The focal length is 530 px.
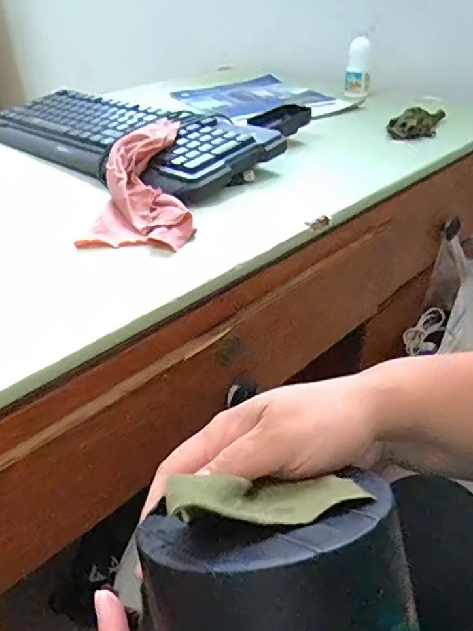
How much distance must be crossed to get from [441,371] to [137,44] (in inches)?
59.78

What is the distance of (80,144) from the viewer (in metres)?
0.625

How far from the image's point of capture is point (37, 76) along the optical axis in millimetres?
1749

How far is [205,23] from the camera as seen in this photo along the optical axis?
1344mm

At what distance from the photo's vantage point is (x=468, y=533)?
0.548 meters

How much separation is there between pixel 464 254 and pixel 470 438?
0.540 meters

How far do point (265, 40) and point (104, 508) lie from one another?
115.9cm

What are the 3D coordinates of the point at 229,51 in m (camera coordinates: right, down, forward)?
(-0.018, -0.662, 1.346)

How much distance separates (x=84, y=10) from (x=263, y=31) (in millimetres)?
620

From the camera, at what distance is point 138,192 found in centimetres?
52.0

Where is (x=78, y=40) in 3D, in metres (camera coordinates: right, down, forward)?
(-0.480, -0.832, 1.610)

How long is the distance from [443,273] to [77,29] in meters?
1.373

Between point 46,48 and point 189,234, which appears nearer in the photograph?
point 189,234

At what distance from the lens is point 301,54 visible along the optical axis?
121.2 cm

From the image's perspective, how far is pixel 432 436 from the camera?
0.962 ft

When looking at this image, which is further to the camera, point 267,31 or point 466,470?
point 267,31

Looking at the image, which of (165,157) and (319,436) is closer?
(319,436)

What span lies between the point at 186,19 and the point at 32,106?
765mm

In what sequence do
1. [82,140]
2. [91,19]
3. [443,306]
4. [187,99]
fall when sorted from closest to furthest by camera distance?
1. [82,140]
2. [443,306]
3. [187,99]
4. [91,19]

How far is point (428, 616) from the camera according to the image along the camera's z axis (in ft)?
1.743

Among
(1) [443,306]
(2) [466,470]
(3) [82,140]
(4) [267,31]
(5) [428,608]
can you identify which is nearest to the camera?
(2) [466,470]

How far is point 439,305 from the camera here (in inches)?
31.41

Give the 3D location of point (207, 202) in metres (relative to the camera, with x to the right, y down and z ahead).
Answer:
(-0.030, -0.115, 0.540)
